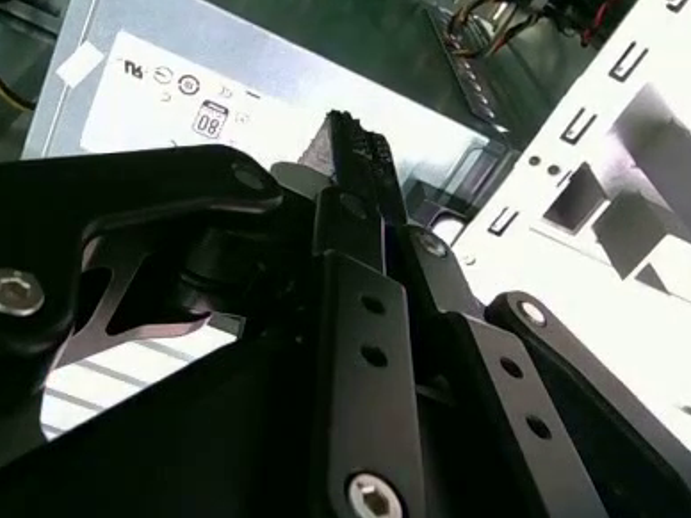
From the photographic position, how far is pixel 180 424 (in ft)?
0.245

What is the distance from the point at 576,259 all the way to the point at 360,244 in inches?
14.56

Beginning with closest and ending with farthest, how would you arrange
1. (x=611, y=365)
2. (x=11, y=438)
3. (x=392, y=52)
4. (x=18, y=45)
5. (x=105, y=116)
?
(x=11, y=438) < (x=105, y=116) < (x=392, y=52) < (x=18, y=45) < (x=611, y=365)

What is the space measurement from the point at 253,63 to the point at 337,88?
0.026 m

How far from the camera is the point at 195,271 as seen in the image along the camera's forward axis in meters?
0.110

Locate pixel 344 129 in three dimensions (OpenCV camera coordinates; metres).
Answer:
(0.000, -0.029, 0.157)

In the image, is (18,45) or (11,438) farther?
(18,45)

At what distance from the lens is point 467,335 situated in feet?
0.324

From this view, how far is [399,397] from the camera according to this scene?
3.10 inches

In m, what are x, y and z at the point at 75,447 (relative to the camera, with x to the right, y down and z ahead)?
(-0.026, 0.018, 0.067)

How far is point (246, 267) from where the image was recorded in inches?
4.38

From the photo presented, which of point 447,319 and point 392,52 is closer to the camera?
point 447,319

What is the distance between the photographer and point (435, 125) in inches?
8.70

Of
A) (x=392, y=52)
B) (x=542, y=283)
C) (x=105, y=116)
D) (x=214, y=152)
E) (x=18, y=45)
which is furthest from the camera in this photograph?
(x=542, y=283)

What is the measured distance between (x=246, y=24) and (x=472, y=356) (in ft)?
0.464

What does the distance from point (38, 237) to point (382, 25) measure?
0.215 meters

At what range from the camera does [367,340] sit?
0.280 ft

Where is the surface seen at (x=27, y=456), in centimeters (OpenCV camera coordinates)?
(-2.9, 1.8, 6.4)

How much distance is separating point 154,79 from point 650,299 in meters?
0.378

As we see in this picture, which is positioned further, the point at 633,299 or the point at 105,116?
the point at 633,299

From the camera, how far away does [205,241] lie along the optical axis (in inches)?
4.24

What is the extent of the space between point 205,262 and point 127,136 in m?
0.127

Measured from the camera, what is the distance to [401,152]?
22.6 cm
